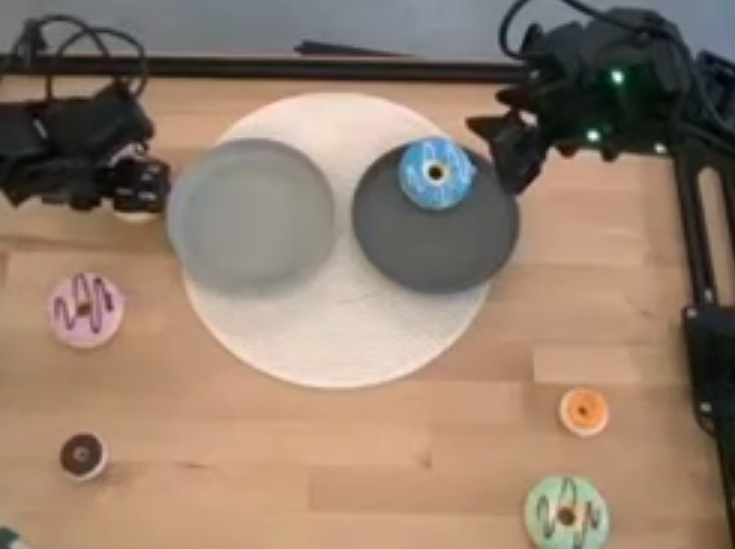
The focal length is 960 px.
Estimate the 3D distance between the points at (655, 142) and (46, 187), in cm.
54.8
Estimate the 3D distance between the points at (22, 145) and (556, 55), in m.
0.465
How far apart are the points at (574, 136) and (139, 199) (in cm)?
45.0
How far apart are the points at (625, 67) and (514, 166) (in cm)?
12.9
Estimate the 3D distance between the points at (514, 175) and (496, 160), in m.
0.020
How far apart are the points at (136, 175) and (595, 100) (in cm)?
47.5
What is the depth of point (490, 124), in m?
0.873
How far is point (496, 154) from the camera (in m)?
0.811
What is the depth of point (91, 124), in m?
0.901
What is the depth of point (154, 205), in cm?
100.8
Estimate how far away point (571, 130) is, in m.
0.827
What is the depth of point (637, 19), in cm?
73.2
